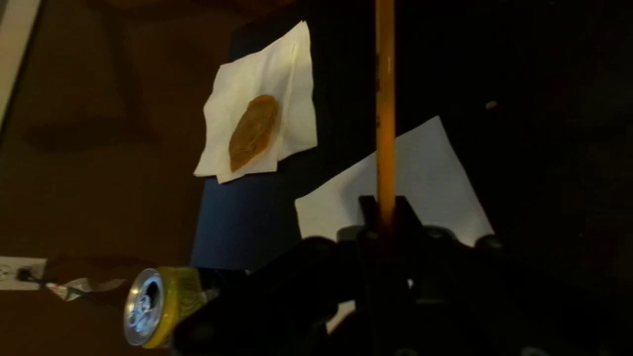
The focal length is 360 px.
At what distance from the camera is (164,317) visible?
25.6cm

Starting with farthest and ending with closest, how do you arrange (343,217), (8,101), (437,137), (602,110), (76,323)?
(76,323)
(8,101)
(343,217)
(437,137)
(602,110)

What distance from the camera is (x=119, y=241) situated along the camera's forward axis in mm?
861

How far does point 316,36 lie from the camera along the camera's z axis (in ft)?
1.385

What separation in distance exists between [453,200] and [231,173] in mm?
282

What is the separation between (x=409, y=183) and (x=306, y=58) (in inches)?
8.00

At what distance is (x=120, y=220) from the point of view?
85.6cm

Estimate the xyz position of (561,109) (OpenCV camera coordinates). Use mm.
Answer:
(162, -47, 243)

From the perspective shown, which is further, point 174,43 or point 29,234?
point 174,43

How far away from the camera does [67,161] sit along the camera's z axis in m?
0.780

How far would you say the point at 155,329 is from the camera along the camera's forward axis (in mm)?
254

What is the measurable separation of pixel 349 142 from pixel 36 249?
30.38 inches

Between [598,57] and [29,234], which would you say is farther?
[29,234]

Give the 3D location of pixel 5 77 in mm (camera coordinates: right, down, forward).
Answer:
(-623, -203, 724)

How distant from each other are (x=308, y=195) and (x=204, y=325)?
0.954 feet

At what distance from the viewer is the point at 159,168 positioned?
89.3 centimetres

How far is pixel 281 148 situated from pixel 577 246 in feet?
0.945

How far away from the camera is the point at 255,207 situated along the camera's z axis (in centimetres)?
42.6

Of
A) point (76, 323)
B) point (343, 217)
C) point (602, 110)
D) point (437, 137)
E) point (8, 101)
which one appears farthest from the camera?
point (76, 323)

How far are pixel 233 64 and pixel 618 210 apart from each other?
0.441 metres

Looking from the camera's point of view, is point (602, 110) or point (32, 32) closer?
point (602, 110)

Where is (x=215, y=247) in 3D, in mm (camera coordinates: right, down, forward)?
(-130, 86, 456)

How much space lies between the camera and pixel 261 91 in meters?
0.443
